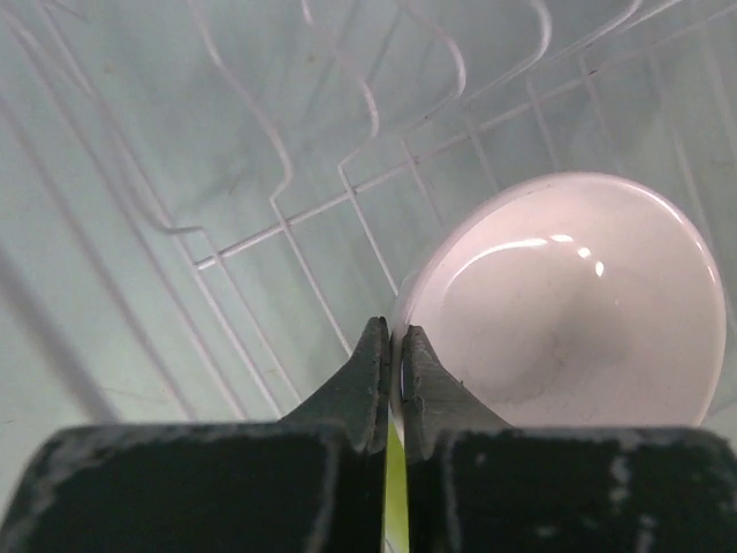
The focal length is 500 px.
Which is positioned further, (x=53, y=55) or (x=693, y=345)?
(x=53, y=55)

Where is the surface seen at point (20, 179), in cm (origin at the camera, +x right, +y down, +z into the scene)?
(-14.8, -4.1, 22.1)

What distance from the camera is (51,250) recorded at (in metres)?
0.227

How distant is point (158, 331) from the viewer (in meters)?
0.237

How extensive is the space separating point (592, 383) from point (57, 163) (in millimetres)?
236

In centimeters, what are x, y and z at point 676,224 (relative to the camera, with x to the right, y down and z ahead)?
(9.5, -1.6, 14.5)

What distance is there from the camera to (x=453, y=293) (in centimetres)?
16.2

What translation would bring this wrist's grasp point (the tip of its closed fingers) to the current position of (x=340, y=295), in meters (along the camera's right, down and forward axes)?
(-0.023, -0.009, 0.094)

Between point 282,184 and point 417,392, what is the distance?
0.528 feet

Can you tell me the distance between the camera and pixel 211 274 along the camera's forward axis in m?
0.235

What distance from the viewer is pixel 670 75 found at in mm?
240

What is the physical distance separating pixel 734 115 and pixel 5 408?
387mm

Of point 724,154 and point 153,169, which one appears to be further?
point 724,154

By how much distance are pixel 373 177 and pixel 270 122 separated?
0.053 meters

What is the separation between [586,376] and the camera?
175 millimetres

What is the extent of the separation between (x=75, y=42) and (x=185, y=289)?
112 mm

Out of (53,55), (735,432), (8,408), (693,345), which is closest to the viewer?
(693,345)

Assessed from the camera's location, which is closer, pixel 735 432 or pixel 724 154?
pixel 724 154

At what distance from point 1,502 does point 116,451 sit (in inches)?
10.90

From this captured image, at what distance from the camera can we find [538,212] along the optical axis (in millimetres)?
152

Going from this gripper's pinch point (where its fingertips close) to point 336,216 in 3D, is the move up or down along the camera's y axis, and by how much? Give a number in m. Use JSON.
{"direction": "up", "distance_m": 0.047}

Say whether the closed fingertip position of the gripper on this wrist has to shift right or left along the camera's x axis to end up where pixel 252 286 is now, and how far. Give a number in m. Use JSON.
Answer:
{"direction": "left", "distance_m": 0.064}

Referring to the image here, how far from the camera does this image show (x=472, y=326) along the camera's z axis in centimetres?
16.7

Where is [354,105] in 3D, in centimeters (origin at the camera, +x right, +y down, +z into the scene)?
(-0.6, -7.9, 22.9)

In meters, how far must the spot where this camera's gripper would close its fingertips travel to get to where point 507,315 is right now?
0.043

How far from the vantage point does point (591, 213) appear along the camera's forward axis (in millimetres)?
152

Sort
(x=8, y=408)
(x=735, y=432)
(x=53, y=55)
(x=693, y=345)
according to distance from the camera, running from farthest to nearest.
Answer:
(x=735, y=432) → (x=8, y=408) → (x=53, y=55) → (x=693, y=345)
